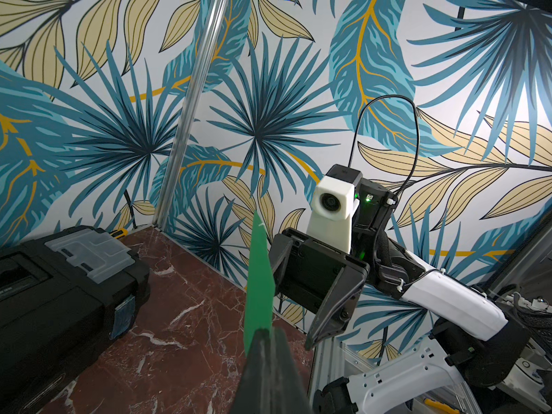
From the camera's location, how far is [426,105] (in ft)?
1.961

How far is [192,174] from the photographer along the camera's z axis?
2.803 feet

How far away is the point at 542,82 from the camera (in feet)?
1.740

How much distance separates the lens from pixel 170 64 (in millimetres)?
661

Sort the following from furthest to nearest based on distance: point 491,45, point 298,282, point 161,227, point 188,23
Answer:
point 161,227 > point 188,23 > point 491,45 > point 298,282

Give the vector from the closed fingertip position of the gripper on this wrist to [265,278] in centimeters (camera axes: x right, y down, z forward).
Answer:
(-0.1, -2.1, 0.3)

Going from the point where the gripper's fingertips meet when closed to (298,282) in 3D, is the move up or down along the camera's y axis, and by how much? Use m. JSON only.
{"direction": "down", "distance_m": 0.031}

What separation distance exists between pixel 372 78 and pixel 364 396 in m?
0.686

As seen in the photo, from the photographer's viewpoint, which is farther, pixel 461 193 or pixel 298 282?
pixel 461 193

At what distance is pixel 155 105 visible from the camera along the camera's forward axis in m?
0.681

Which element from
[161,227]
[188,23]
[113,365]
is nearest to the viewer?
[113,365]

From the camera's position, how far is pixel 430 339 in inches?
17.71

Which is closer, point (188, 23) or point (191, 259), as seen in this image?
point (188, 23)

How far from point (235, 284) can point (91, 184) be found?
0.521 m

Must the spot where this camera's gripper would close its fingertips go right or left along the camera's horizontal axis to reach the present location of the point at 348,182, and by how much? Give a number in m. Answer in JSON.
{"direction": "right", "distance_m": 0.070}

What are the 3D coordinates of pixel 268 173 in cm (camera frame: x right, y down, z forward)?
(-2.8, -10.5, 76.3)

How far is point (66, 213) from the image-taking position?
22.96 inches

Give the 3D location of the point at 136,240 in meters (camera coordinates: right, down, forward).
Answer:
(-0.482, 0.108, 0.779)

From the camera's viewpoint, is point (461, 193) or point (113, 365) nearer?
point (113, 365)

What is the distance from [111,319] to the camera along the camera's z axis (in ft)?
1.340

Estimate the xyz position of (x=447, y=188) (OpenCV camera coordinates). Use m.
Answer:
(0.451, -0.046, 0.625)

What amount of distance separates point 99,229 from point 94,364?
0.825 feet

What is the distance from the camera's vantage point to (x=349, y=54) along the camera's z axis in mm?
623

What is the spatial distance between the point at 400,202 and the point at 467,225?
173mm

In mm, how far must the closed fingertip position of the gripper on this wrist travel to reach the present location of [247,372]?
27

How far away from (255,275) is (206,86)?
0.808 m

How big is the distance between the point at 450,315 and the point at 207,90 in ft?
2.723
